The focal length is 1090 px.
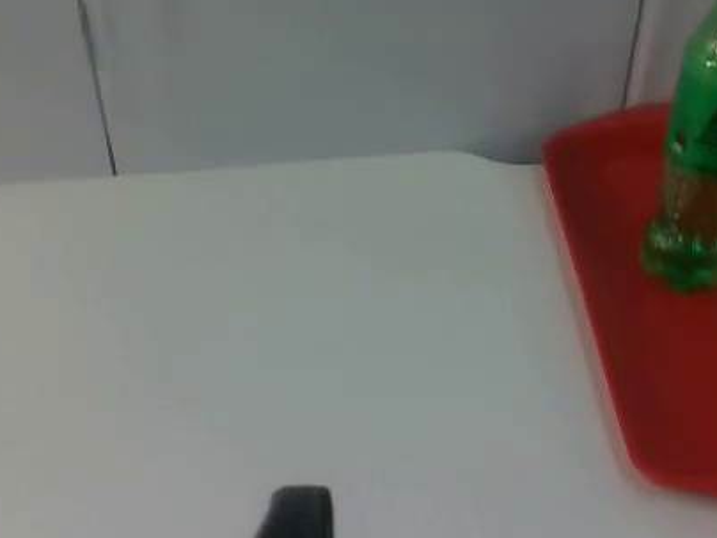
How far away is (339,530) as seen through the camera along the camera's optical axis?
573 millimetres

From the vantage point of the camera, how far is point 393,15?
77.1cm

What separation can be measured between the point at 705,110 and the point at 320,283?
0.263 m

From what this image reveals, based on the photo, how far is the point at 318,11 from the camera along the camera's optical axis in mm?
763

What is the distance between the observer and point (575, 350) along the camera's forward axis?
2.223 feet

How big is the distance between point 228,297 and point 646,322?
10.60 inches

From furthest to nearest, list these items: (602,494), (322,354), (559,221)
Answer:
1. (559,221)
2. (322,354)
3. (602,494)

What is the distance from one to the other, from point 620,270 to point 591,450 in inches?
6.38

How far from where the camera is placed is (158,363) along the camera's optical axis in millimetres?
668

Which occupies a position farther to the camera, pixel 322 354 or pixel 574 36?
pixel 574 36

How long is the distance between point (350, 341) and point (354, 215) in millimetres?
132

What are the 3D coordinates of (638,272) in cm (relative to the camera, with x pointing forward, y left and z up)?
(73.4, -18.6, -0.2)

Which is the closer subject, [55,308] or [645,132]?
[55,308]

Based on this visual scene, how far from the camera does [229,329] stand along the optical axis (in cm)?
69.3

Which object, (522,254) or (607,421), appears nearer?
(607,421)

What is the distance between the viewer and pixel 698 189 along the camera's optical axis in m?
0.667

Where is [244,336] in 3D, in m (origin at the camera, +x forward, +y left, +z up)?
(0.687, 0.073, -0.043)

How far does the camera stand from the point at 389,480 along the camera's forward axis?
59.9 cm

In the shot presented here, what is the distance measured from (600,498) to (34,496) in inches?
12.02

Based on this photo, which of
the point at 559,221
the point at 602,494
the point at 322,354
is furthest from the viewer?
the point at 559,221

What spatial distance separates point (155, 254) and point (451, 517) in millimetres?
293

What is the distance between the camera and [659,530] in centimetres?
57.5

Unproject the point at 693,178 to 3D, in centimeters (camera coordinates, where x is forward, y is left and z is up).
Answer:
(66.3, -20.0, 5.4)
